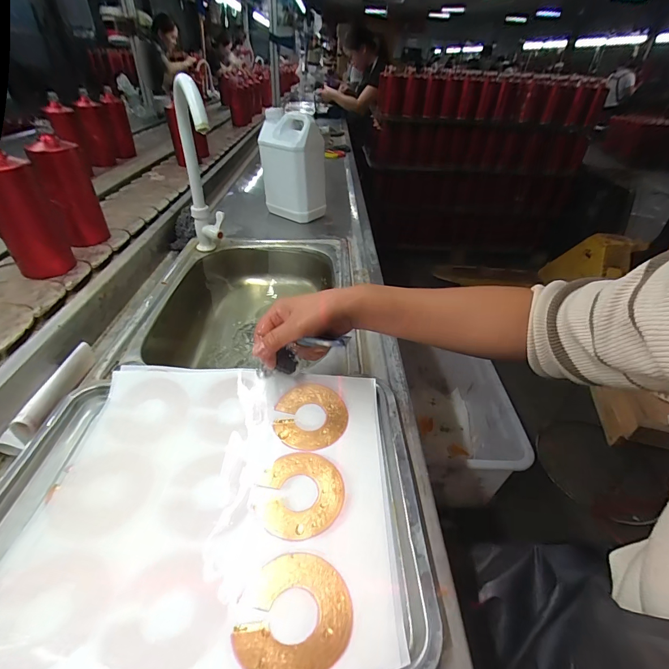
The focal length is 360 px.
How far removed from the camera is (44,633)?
251 millimetres

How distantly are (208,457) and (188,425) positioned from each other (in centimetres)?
5.2

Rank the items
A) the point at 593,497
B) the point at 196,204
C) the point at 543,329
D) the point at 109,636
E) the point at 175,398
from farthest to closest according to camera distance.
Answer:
the point at 593,497
the point at 196,204
the point at 175,398
the point at 543,329
the point at 109,636

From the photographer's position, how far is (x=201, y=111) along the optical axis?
1.724 feet

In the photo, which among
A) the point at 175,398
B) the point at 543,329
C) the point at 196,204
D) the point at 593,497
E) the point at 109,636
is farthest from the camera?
the point at 593,497

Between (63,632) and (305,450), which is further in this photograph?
(305,450)

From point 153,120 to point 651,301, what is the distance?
234.7 centimetres

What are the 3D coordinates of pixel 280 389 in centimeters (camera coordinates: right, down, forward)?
(-6.5, 6.5, 43.0)

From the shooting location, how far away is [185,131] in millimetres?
661

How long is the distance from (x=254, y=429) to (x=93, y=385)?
0.218 metres

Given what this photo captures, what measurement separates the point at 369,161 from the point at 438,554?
2.315m

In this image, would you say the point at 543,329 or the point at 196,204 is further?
the point at 196,204

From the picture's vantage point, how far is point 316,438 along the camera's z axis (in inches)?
15.21

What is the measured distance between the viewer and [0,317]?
1.727 ft

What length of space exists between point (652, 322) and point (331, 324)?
0.266 m

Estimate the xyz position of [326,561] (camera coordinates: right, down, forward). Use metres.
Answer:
(-0.007, 0.185, 0.292)

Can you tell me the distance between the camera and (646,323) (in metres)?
0.240

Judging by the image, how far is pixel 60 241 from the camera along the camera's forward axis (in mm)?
640

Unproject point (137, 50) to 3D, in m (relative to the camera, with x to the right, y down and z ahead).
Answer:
(-1.139, -1.644, 2.083)

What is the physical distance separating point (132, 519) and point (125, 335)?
29.9 centimetres

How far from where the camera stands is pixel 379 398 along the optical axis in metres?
0.416

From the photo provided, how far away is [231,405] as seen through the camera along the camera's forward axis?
420 millimetres

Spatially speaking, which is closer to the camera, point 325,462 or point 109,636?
point 109,636
